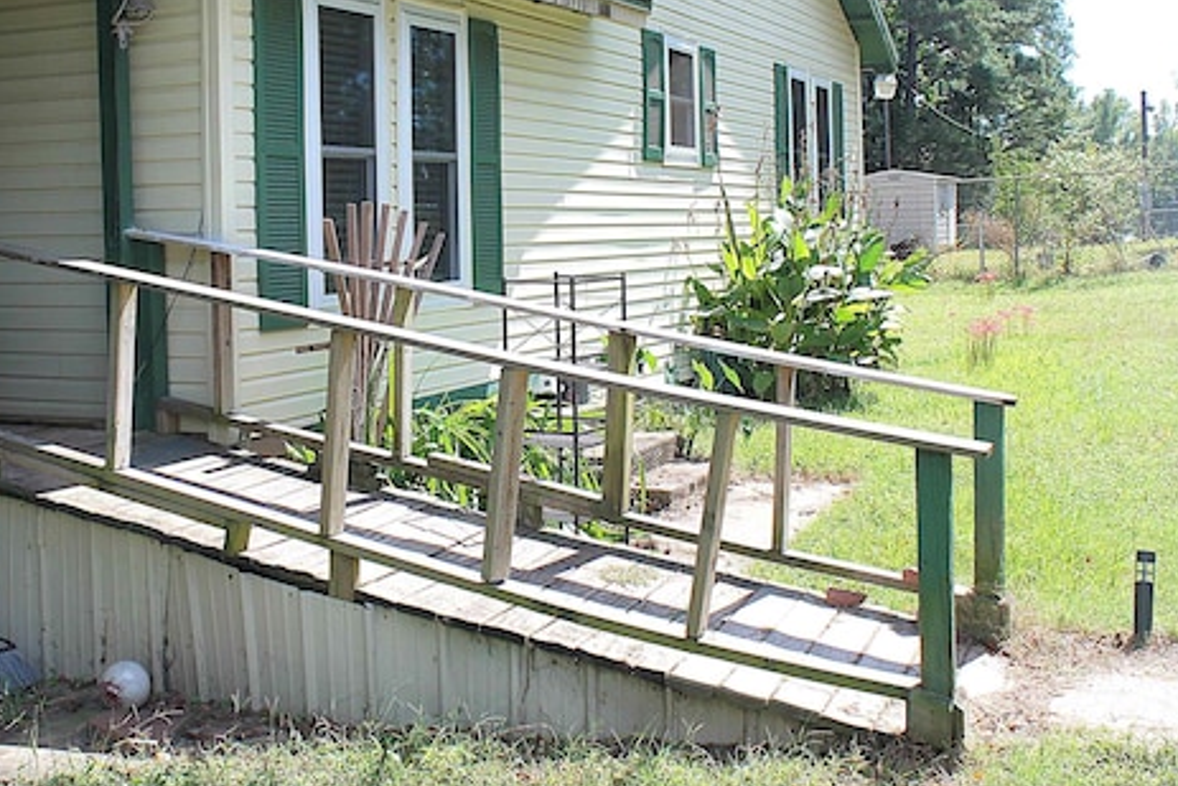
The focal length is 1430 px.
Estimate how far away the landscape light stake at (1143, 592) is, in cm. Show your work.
Opposite edges: (1145, 549), (1141, 646)
Physical size ~ 35.4 cm
Size in the image = sqrt((1145 - 1141)**2 + (646 - 549)**2) = 97 px
Distance = focal length * physical size / size in the image = 1430 * 35.4 / 97 = 521.9 cm
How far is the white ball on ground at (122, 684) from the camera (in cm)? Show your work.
Opposite edges: (99, 684), (151, 684)
Physical size ~ 18.5 cm
Size in the image = 151 - 99 = 52 px
Distance = focal length * physical size / size in the image = 1430 * 18.5 / 52 = 508.8 cm
